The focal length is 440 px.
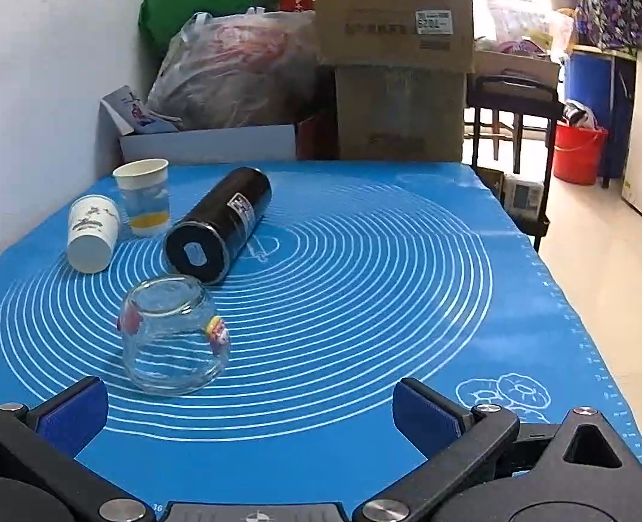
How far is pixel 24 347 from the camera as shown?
12.63 inches

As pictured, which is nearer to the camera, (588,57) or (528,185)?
(528,185)

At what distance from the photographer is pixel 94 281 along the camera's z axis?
1.382 feet

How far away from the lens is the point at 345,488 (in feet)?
0.717

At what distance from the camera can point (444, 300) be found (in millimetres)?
379

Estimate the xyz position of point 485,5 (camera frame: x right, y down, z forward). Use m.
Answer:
(0.357, -0.525, 0.769)

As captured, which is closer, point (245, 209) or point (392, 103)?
point (245, 209)

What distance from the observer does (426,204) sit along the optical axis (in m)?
0.579

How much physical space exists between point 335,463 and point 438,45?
629 mm

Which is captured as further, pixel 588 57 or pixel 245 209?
pixel 588 57

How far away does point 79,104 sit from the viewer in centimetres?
67.5

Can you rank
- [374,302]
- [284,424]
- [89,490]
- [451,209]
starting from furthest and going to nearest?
[451,209]
[374,302]
[284,424]
[89,490]

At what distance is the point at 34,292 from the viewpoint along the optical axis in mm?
400

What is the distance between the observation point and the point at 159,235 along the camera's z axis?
1.696 ft

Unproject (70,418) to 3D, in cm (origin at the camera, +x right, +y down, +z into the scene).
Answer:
(-6.4, 4.1, 9.7)

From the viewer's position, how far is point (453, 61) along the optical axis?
640 millimetres

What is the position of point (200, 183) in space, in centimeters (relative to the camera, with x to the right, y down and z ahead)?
(-19.2, -12.5, 68.8)

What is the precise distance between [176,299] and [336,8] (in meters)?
0.561

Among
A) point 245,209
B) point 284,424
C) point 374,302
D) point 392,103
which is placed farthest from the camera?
point 392,103

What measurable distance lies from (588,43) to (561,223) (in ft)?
3.647

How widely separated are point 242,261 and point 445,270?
204mm

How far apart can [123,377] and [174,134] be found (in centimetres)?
58.4

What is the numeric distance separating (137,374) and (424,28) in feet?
2.070
